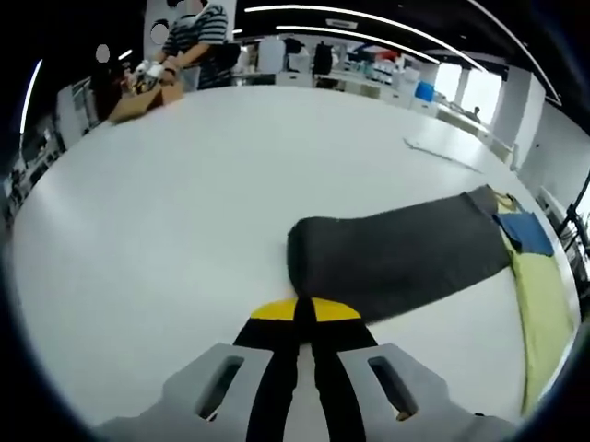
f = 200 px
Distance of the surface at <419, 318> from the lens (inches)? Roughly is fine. I'd estimate 5 inches.
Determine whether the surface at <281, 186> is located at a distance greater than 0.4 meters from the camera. no
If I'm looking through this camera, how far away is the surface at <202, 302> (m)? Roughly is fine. Approximately 0.13 meters.
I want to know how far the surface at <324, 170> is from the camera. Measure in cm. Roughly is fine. The camera is 26 centimeters from the surface at <324, 170>.
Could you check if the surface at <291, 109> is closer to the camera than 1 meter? yes
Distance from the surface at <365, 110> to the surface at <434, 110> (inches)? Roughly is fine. 79 inches
